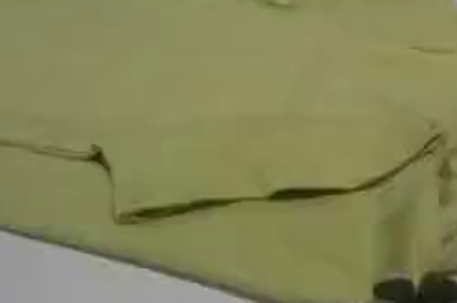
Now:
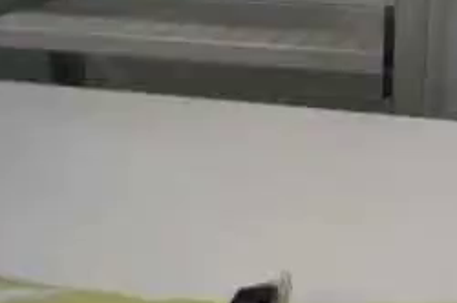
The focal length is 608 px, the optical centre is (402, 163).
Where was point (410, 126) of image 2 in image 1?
out of view
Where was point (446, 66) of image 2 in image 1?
out of view
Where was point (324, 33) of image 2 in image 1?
out of view
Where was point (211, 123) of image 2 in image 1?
out of view
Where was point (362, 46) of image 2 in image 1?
out of view
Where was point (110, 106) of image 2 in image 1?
out of view
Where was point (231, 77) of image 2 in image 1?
out of view
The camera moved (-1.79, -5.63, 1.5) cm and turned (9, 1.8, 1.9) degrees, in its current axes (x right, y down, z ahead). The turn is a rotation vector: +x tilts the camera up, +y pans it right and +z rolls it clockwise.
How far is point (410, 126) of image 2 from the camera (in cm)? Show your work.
Match in image 1: out of view, so can't triangulate
Depth ≈ 61.0 cm
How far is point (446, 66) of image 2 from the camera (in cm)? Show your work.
Match in image 1: out of view, so can't triangulate
Depth ≈ 158.1 cm
